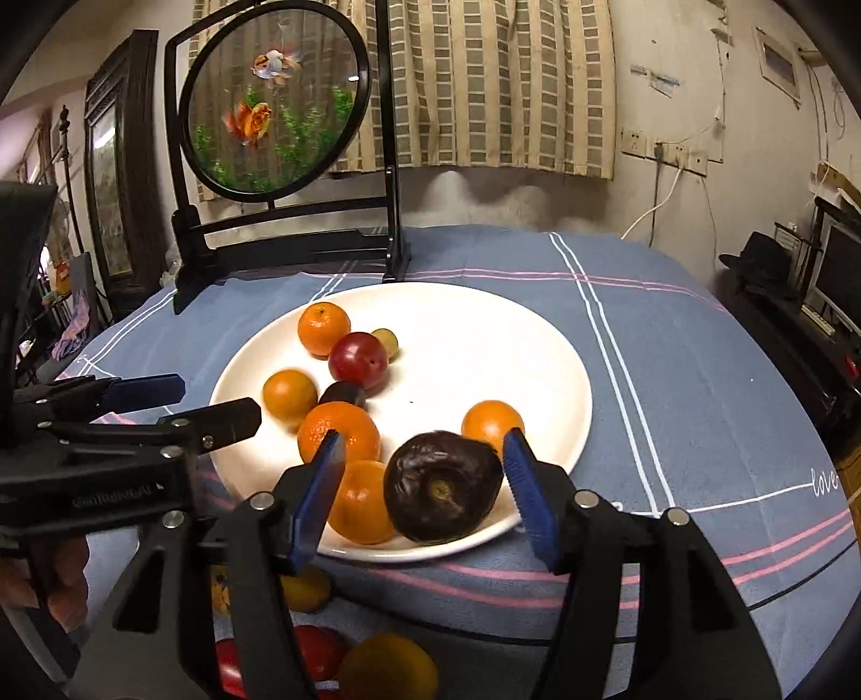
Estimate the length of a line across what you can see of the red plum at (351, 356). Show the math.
Actual size ≈ 4.0 cm
Edge pixels: (332, 349), (387, 370)
Size in pixels = sqrt((387 - 332)^2 + (370 - 349)^2) = 59 px
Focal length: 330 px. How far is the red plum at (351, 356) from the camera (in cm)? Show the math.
Distance = focal length * actual size / size in pixels = 330 * 4.0 / 59 = 22.4 cm
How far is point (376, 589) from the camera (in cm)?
12.3
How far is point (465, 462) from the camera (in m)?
0.117
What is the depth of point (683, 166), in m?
0.693
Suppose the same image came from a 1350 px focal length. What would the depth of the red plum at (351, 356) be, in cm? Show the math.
Distance = focal length * actual size / size in pixels = 1350 * 4.0 / 59 = 91.5 cm
